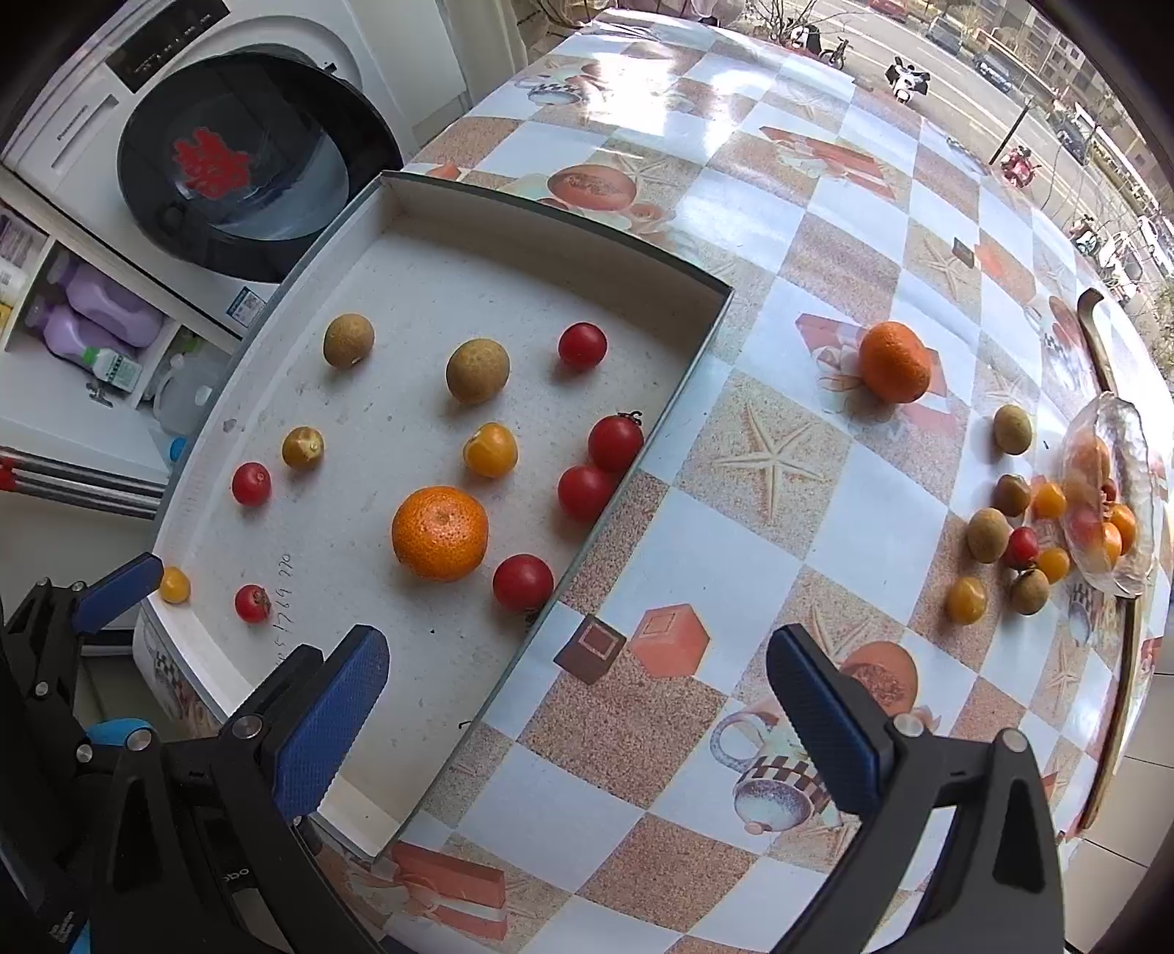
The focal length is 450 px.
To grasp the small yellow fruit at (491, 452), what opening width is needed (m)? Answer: approximately 0.021 m
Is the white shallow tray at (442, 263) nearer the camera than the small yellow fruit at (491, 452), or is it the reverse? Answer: the small yellow fruit
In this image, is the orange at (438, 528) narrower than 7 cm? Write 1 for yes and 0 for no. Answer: 1
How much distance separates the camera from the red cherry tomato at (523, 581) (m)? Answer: approximately 0.163 m
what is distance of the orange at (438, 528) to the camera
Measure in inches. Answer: approximately 6.2 in
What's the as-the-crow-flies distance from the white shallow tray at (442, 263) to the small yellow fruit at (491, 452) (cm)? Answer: approximately 12.5 cm
